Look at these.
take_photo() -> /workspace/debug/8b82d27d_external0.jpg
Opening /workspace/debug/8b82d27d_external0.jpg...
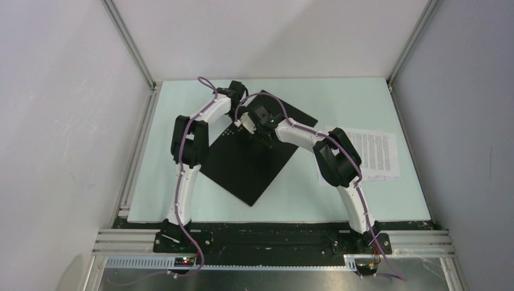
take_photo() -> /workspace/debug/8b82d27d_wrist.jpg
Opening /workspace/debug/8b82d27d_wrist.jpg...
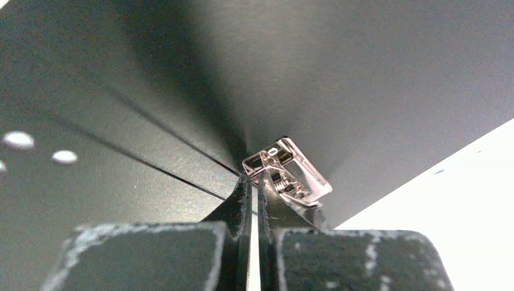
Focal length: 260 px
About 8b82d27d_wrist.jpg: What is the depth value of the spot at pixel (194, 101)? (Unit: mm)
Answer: Around 100 mm.
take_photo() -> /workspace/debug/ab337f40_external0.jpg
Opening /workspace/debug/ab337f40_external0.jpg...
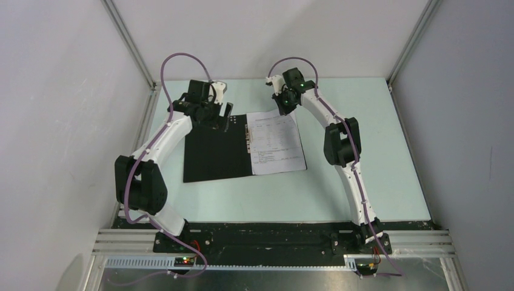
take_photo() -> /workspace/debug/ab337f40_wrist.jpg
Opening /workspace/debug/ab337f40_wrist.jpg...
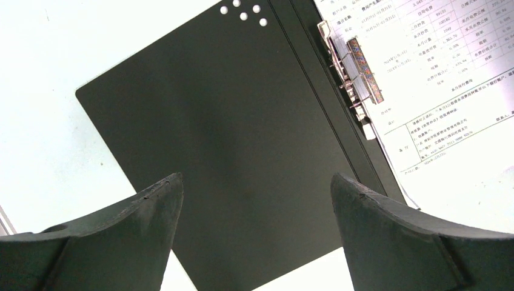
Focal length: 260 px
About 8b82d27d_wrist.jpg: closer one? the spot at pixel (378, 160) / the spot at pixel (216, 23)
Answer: The spot at pixel (216, 23).
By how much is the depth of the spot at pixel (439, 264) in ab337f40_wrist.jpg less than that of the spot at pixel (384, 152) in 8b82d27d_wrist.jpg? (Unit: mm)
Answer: 141 mm.
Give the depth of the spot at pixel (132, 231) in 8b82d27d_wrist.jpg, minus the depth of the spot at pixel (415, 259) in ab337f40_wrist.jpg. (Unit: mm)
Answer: -36 mm.
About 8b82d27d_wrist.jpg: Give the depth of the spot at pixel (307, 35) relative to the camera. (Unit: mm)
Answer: Around 98 mm.
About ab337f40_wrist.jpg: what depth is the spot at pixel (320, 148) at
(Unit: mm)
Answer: Around 293 mm.
